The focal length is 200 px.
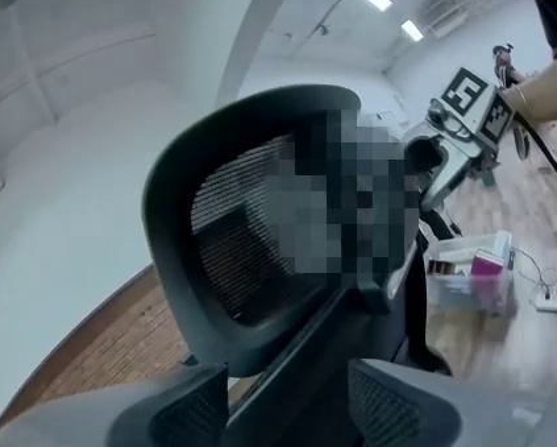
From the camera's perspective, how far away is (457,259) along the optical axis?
37.66 inches

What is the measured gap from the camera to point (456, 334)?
790 mm

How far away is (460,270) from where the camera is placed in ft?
2.972

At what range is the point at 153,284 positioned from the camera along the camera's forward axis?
3.929 feet

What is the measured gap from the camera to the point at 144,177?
135.6 centimetres

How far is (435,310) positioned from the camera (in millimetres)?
1030

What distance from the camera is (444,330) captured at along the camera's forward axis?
86.7cm
